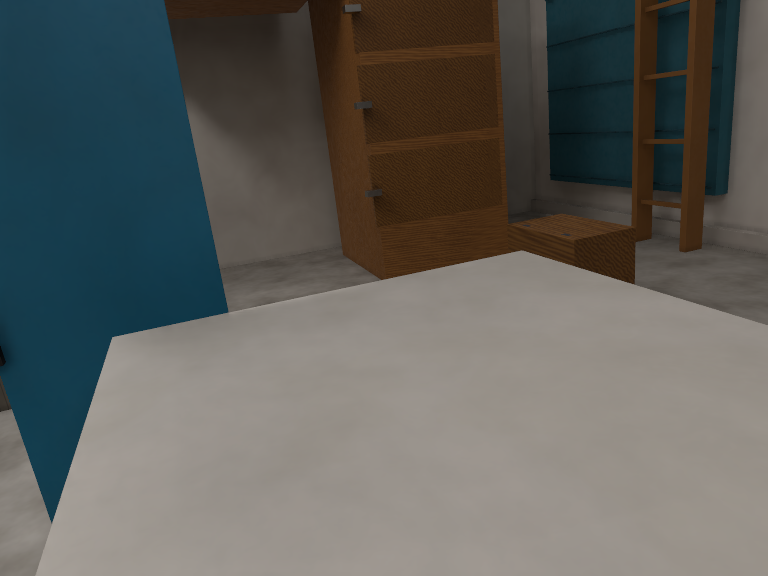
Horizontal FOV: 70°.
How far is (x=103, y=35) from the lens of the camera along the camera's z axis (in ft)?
3.855

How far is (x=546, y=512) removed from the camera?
19.40 inches

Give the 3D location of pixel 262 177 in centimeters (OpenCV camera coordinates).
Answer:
(-105.7, -96.1, 480.8)

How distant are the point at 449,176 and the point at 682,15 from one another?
6.095 feet

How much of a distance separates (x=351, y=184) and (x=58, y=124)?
120.10 inches

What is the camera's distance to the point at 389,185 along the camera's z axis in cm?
369.8

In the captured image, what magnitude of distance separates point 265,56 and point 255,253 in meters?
1.660

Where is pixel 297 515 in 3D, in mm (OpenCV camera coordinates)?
(-82, 217, 527)

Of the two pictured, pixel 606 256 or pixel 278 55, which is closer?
pixel 606 256

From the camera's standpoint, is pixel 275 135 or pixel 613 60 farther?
pixel 275 135

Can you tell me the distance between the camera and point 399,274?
387.8cm

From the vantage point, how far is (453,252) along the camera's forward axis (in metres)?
3.985

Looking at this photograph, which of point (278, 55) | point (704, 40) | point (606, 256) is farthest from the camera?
point (278, 55)

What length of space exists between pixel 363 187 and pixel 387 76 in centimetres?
76.3

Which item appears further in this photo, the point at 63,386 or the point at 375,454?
the point at 63,386

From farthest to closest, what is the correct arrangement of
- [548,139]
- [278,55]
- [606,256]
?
[548,139] → [278,55] → [606,256]

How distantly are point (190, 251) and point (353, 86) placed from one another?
2.651 m

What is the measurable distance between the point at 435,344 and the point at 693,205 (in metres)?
3.487

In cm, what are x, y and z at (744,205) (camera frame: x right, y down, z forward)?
(238.5, -54.6, 365.7)

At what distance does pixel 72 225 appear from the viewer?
1239 millimetres

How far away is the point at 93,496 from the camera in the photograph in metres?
0.593

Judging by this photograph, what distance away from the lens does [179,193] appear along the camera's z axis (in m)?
1.300

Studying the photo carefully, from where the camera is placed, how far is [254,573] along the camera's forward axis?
463 millimetres
